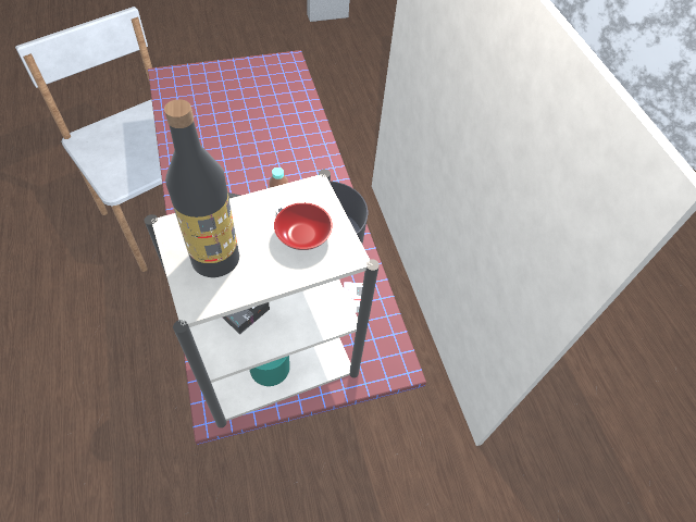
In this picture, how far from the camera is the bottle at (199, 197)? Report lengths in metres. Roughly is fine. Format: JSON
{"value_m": 0.7}
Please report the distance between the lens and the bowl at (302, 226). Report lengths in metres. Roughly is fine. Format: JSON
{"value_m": 0.9}
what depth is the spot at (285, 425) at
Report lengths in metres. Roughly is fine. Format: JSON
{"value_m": 2.0}
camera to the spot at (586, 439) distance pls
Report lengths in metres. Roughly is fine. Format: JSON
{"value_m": 2.0}
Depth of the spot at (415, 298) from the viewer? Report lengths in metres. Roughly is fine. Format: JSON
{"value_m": 2.3}
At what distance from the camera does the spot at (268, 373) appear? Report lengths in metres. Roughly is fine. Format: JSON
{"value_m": 1.1}
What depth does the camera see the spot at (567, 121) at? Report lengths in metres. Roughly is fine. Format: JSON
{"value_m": 1.1}
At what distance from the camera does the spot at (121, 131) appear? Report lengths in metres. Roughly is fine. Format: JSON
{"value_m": 2.1}
